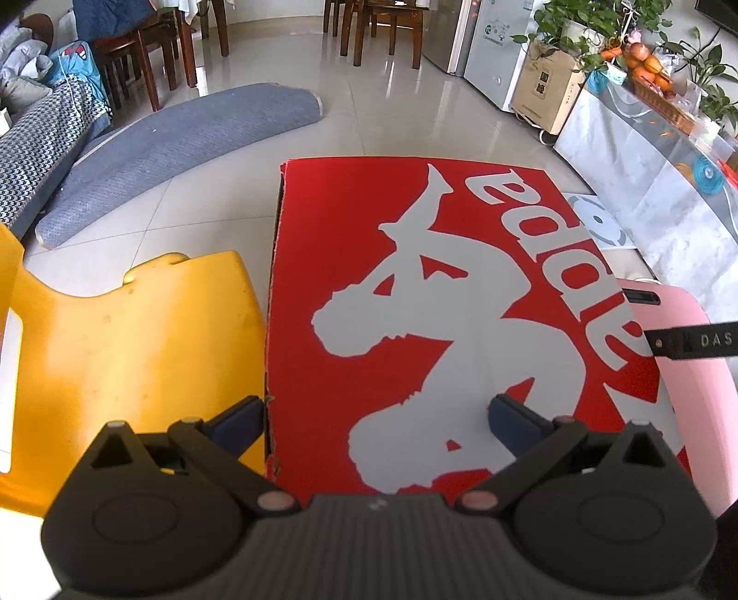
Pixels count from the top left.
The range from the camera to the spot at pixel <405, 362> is 16.5 cm.
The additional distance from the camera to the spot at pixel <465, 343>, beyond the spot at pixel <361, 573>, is 13.2 cm.
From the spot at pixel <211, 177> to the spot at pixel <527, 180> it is 88.4 cm.
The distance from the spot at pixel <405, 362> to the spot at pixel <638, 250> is 110.8 cm.
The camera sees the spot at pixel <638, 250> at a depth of 86.0 cm.
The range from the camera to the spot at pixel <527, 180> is 26.8 cm.
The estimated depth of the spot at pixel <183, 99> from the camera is 123.6 cm.
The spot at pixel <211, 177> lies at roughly 84.5 cm from the camera.
